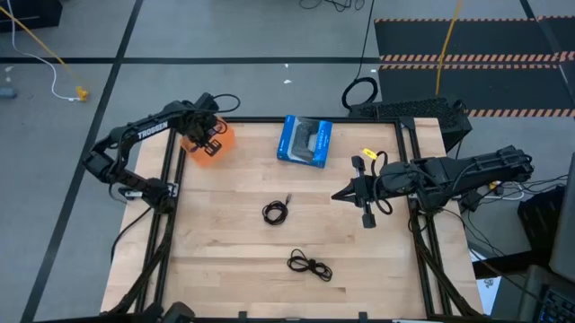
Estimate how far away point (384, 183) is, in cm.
67.5
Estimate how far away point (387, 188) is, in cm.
67.1
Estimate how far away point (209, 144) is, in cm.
97.8
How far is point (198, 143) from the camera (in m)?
1.01
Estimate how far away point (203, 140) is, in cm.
98.5
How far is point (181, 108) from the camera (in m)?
0.81
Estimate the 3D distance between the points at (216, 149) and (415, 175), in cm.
64.0
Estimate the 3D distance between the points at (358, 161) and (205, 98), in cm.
50.3
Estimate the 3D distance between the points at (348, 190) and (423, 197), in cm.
33.9
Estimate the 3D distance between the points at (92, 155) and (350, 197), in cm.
63.1
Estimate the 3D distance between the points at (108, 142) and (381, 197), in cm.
68.1
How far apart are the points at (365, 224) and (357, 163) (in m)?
0.15
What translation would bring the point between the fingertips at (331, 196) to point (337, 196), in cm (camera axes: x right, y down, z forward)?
1.4, -0.4, -1.5
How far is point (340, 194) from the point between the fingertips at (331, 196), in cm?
2.8
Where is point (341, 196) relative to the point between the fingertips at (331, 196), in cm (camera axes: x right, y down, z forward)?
2.4, -0.3, -2.3
